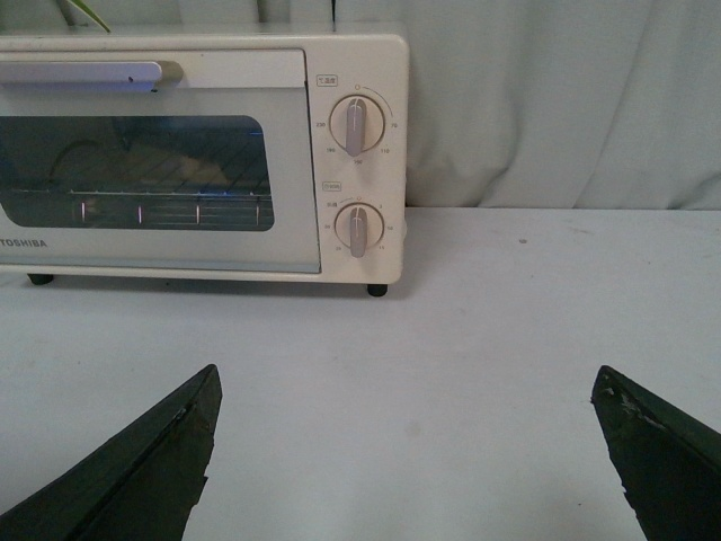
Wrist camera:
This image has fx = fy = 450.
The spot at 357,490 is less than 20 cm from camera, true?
Nope.
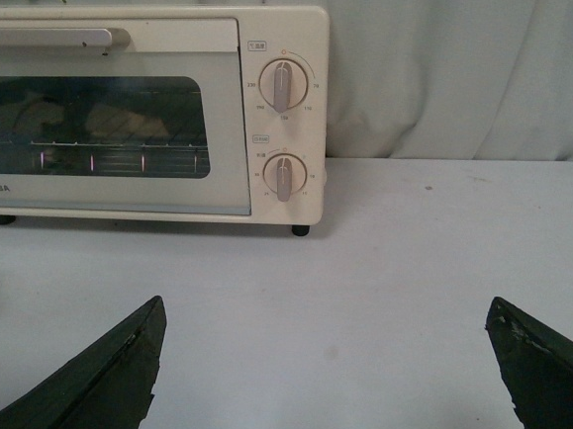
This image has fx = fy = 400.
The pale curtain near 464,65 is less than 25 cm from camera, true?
Nope.
